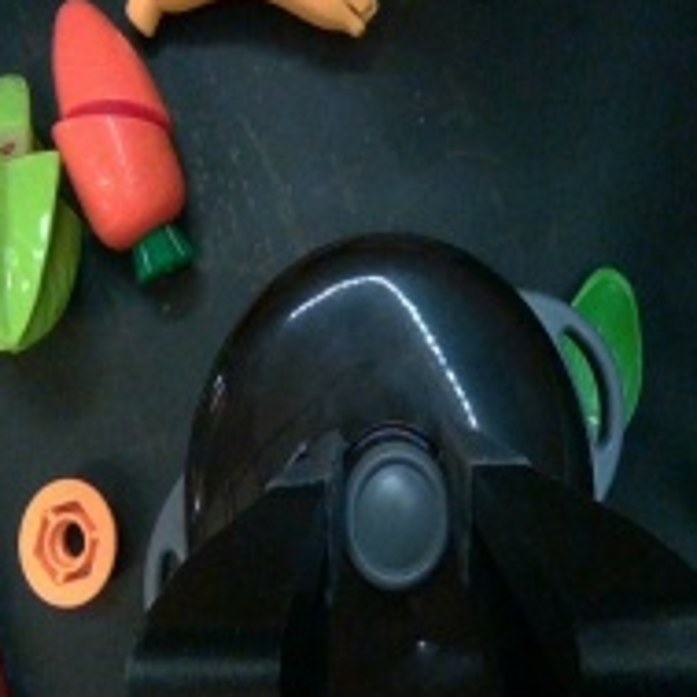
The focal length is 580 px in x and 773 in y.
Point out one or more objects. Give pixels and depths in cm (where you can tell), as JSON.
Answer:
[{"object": "pot lid", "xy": [355, 337]}, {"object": "carrot", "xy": [116, 123], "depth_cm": 19.8}]

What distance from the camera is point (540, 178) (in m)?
0.22

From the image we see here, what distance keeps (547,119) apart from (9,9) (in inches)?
8.26

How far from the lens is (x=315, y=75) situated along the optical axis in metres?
0.23

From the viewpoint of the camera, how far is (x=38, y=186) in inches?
7.71

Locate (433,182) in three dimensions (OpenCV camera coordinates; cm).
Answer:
(3.2, -4.7, 22.1)

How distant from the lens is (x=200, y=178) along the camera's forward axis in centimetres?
22.4

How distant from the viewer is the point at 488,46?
22.6 centimetres

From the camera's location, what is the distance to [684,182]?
0.718 feet

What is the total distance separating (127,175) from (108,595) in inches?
4.48

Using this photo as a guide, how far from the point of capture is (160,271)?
209 mm

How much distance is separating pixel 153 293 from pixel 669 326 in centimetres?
19.4

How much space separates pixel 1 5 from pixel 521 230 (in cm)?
21.0

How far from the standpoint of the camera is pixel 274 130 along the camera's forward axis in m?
0.23

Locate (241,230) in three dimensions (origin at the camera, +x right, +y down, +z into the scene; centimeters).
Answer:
(-4.0, -3.3, 22.2)
